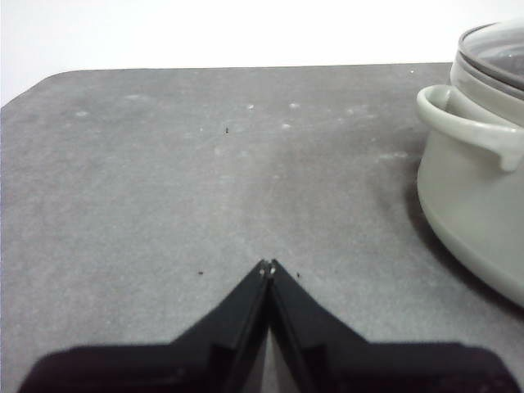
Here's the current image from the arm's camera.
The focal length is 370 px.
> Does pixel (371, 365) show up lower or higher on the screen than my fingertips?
Lower
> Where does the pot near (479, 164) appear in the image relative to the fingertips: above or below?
Above
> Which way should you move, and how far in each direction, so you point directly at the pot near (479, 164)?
12.4 cm right, then 1.2 cm up
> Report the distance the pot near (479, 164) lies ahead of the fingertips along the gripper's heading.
Roughly 10.9 cm
